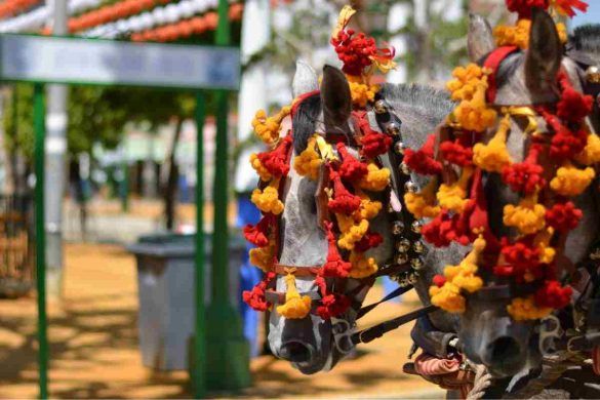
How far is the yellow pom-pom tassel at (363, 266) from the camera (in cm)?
369.9
